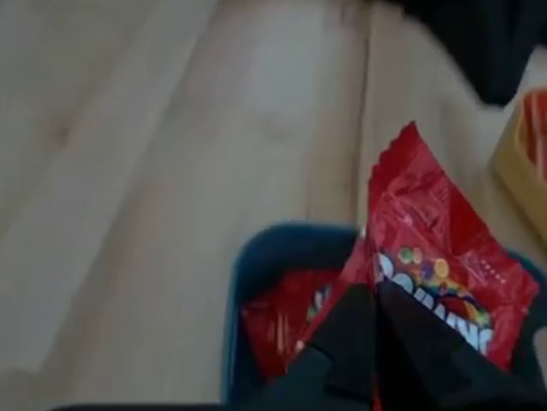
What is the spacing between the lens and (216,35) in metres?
0.398

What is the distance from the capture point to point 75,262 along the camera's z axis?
0.840 feet

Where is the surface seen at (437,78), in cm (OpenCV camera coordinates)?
(14.5, -11.2, 41.3)

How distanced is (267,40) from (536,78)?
26.1 cm

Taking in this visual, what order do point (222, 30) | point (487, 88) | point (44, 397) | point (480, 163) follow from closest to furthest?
point (487, 88) → point (44, 397) → point (480, 163) → point (222, 30)

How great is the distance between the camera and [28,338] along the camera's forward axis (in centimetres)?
22.8

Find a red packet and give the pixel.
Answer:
(442,270)

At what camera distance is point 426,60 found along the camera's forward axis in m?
0.426

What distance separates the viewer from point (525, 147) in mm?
325

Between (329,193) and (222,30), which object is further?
(222,30)

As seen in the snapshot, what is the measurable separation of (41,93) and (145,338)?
187 mm

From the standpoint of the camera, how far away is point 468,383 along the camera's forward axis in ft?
0.193

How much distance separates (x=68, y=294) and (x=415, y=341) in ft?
0.697

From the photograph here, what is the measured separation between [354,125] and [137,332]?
212mm

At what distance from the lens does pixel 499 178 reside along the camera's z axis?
34.5cm

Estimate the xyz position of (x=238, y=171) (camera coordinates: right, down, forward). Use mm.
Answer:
(-22, -22, 311)

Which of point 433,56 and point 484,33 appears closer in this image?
point 484,33

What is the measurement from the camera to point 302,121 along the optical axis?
0.350 metres
